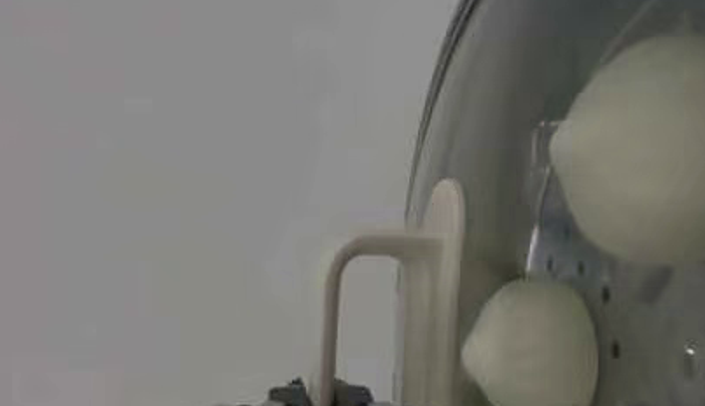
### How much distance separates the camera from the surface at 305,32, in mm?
531

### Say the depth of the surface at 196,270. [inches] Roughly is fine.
20

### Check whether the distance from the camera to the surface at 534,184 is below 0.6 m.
Yep.

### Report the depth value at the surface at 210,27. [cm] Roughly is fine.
52

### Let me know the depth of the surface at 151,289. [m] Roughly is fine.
0.51

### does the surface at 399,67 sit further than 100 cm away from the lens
Nope.

